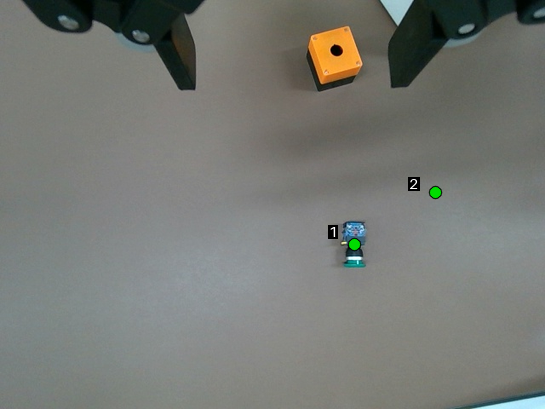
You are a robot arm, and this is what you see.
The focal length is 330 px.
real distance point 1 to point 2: 19.3 centimeters
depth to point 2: 61.3 centimeters
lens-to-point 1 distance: 56.7 centimeters
